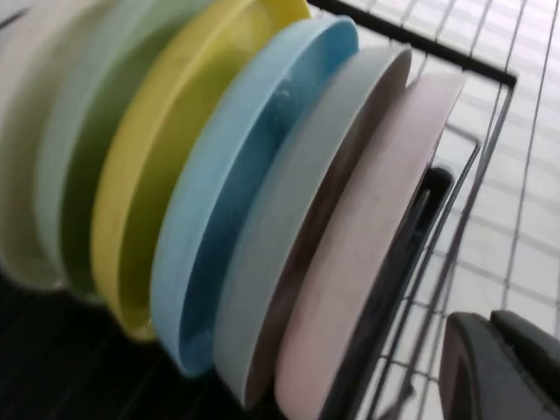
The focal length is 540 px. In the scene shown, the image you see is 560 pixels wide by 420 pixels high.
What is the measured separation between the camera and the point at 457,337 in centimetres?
10.4

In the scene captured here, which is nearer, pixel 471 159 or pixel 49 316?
pixel 49 316

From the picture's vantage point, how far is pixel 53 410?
295 mm

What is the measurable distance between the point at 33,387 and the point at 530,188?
0.42 metres

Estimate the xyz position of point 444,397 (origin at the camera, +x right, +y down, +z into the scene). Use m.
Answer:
(0.035, 0.040, 0.114)

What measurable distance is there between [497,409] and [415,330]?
30.4 centimetres

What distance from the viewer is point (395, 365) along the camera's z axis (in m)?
0.35

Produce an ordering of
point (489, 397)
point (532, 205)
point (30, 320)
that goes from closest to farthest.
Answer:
point (489, 397) → point (30, 320) → point (532, 205)

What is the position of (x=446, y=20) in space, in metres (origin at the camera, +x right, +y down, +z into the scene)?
(0.195, -0.221, 0.636)

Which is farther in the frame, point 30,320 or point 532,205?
point 532,205

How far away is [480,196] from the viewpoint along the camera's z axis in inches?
18.17

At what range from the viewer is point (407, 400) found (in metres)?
0.34

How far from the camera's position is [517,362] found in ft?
0.30

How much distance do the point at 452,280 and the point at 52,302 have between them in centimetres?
27.6

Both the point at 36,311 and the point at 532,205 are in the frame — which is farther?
the point at 532,205

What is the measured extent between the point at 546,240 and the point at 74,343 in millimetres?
367

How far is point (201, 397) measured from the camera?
0.31 m

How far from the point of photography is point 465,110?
0.53 meters

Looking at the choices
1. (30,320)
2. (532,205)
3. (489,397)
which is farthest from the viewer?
(532,205)

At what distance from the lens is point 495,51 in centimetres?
60.3

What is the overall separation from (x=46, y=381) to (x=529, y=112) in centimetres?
49.9

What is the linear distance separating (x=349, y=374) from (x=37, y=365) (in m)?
0.18

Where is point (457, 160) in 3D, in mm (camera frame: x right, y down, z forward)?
(159, -45, 486)
